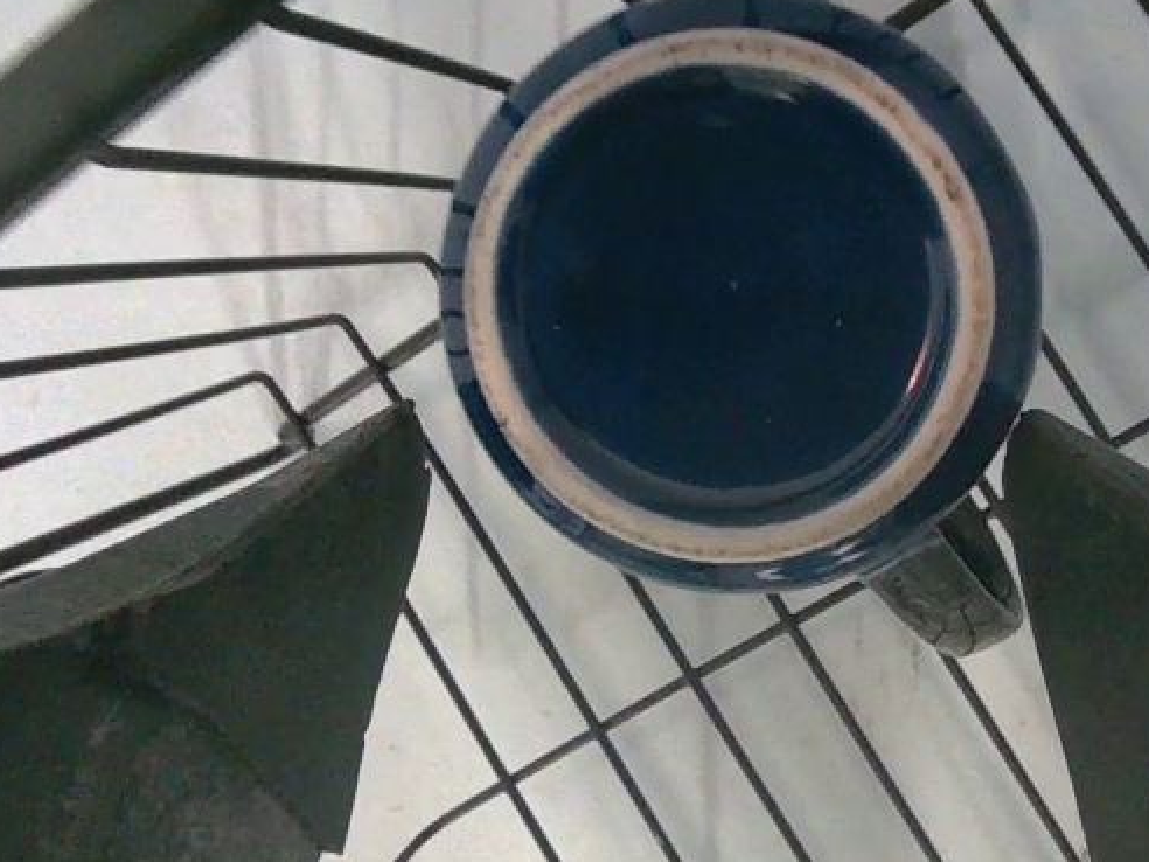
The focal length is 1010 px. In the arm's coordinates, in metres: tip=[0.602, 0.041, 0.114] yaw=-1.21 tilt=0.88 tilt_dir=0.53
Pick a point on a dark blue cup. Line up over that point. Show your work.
Dark blue cup: pixel (739, 258)
Going straight down, the gripper lands at: (712, 425)
Offset right in the picture ≈ 0.006 m
Offset up in the picture ≈ 0.024 m
Picture right, in the arm's axes = (cos(yaw), sin(yaw)) = (cos(-1.21), sin(-1.21)) = (0.353, -0.936)
Picture up, in the arm's axes = (-sin(yaw), cos(yaw)) = (0.936, 0.353)
Move = offset right · picture right + offset up · picture up = 0.006 · (0.353, -0.936) + 0.024 · (0.936, 0.353) = (0.025, 0.003) m
Goal = tip + move = (0.602, 0.041) + (0.025, 0.003) = (0.627, 0.044) m
Length of the move = √(0.025² + 0.003²) = 0.025 m
Lined up to begin with (within 0.02 m)? 0.025 ≥ 0.02, so no
